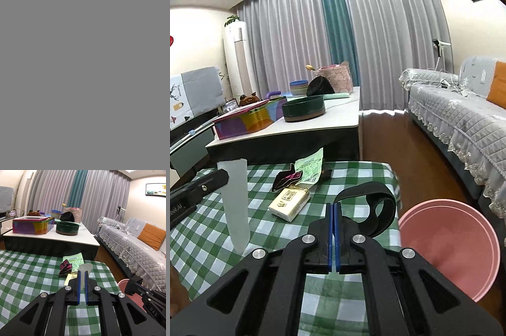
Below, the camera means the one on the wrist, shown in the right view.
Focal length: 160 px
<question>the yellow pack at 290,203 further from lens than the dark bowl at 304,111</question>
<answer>No.</answer>
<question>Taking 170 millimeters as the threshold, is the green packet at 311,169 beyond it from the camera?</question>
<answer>Yes.</answer>
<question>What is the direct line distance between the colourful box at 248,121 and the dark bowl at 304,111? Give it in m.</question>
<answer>Roughly 0.189 meters in a straight line.</answer>
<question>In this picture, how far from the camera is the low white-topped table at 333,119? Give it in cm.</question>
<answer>The camera is 43.3 centimeters from the low white-topped table at 333,119.</answer>
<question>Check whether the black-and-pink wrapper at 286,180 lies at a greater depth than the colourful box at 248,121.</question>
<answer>No.</answer>
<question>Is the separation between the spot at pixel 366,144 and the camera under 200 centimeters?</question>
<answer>Yes.</answer>
